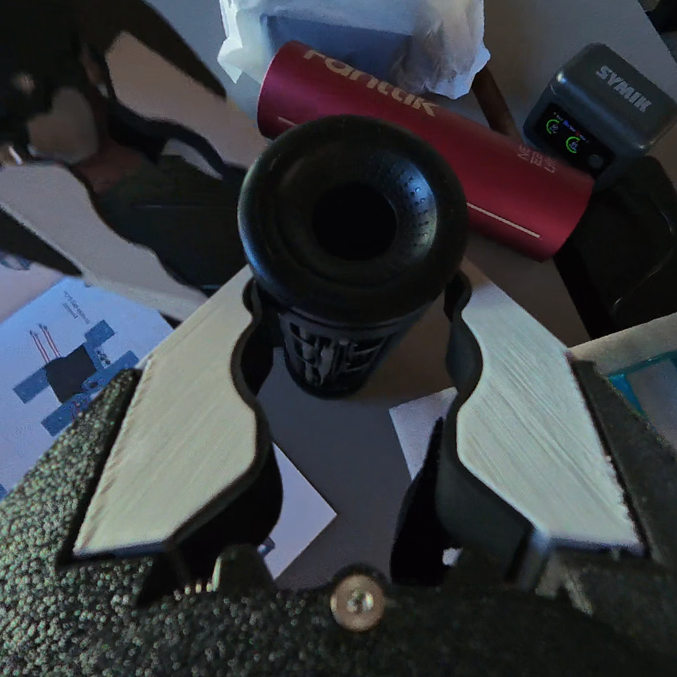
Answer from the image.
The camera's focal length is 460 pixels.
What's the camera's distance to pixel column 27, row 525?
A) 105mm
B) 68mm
B
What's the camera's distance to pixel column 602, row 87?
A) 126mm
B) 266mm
B
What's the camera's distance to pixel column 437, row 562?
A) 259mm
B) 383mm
A
